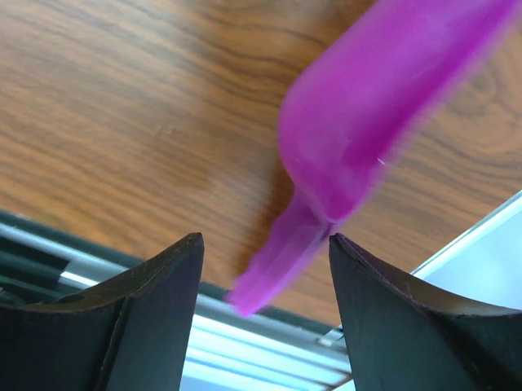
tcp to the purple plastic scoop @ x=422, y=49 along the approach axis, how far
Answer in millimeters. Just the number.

48

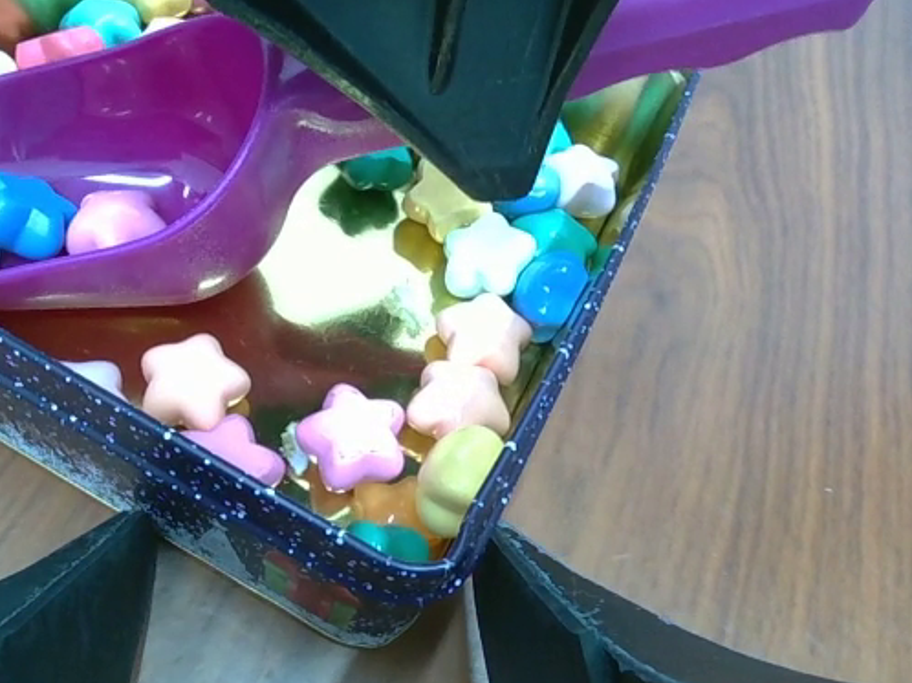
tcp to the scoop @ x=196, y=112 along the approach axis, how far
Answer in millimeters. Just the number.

78

